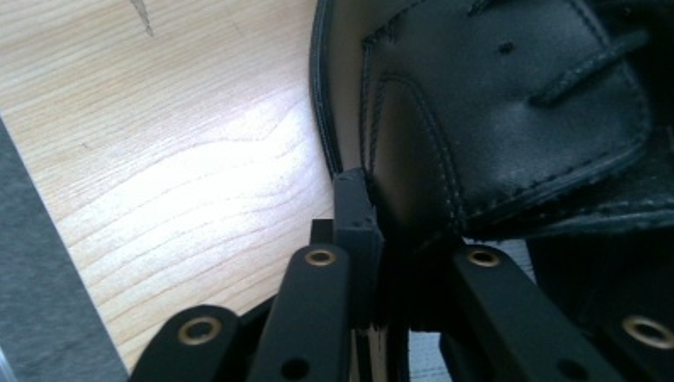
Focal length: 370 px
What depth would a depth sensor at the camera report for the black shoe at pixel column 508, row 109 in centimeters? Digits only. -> 7.2
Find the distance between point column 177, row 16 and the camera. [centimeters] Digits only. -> 16.6
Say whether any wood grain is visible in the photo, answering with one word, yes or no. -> Yes
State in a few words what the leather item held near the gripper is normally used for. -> Wearing on the foot
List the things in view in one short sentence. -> A black leather shoe, a black gripper with brass-coloured rings, a light wooden surface and a grey area at the left are in view.
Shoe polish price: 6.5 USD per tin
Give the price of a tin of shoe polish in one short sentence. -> A tin of shoe polish costs 6.5 USD.
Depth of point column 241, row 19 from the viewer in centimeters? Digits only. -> 16.8
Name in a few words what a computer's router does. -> Directs data between networks
